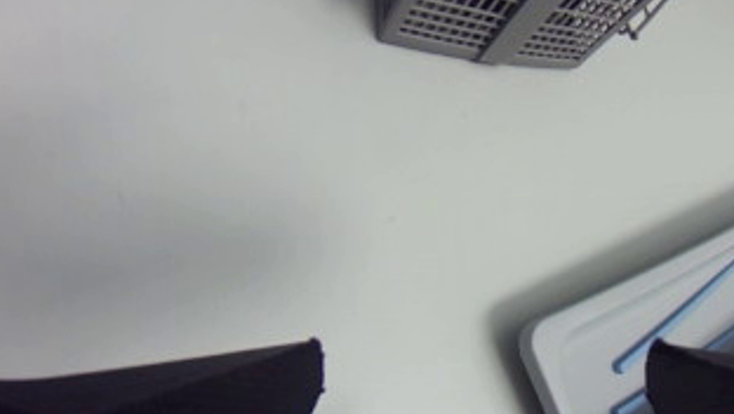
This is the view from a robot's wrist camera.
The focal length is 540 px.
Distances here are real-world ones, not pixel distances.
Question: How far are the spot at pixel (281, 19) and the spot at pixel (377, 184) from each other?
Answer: Best guess: 115 mm.

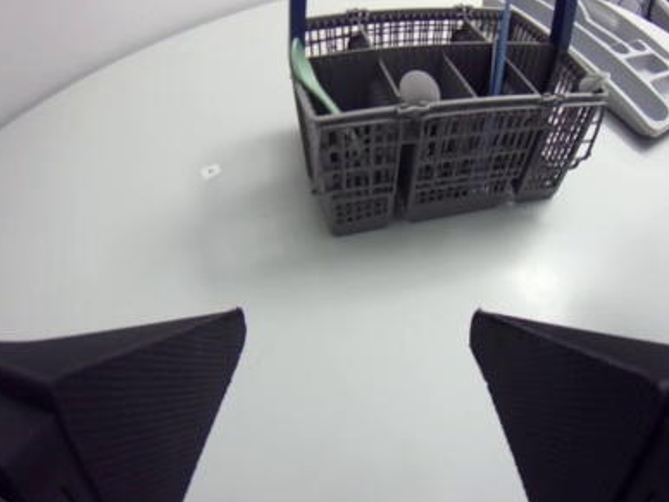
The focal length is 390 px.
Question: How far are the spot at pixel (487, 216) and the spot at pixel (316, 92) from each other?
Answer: Best guess: 174 mm.

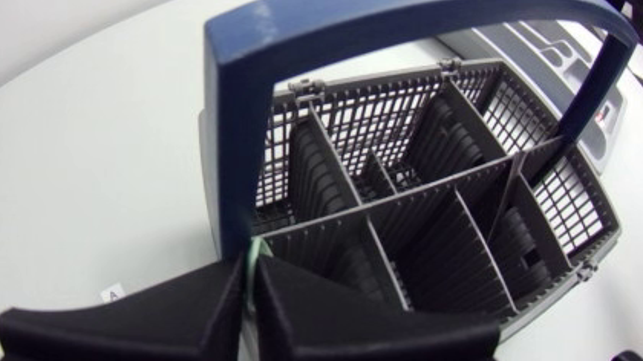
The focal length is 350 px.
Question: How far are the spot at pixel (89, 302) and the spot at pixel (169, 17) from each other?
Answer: Best guess: 388 mm.

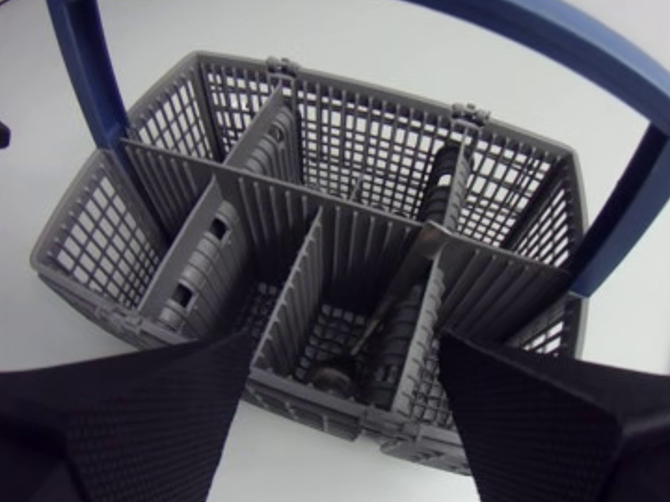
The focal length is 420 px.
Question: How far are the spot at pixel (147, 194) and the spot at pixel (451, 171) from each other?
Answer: Best guess: 154 mm.

